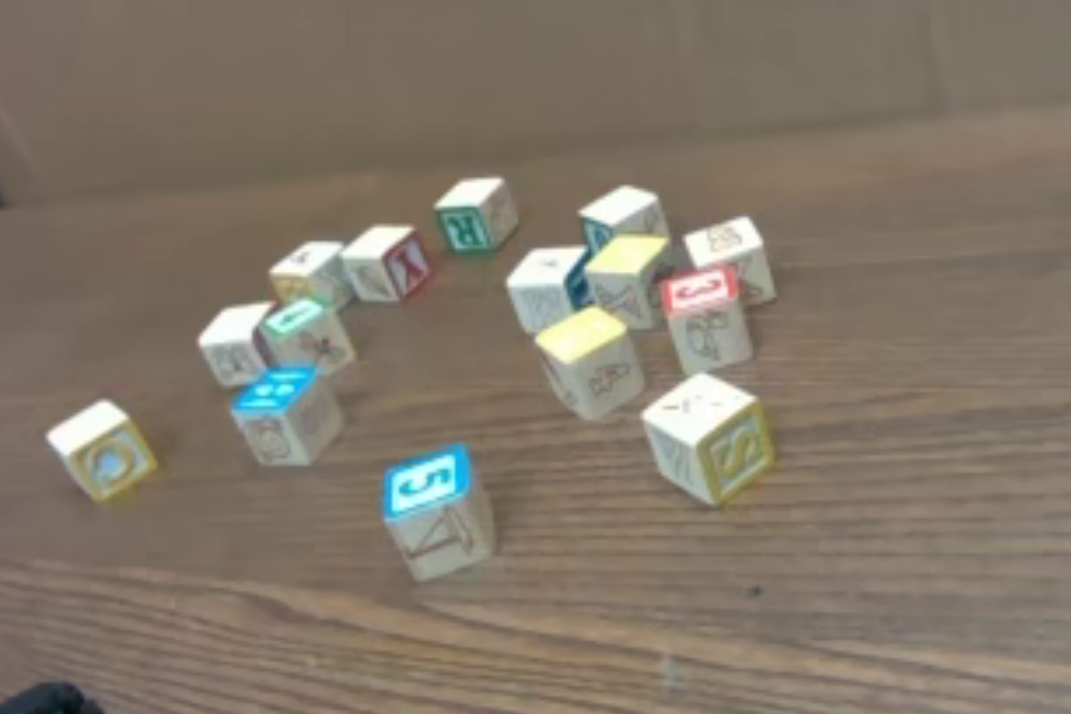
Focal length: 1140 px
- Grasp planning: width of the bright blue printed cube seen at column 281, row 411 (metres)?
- 0.041 metres.
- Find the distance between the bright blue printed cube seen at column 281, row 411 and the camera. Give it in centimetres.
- 47.4 centimetres.
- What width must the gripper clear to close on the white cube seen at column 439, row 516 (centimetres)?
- 3.4 centimetres.
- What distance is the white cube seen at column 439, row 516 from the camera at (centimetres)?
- 39.2 centimetres.
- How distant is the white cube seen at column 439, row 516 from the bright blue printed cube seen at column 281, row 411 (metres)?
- 0.122 metres.
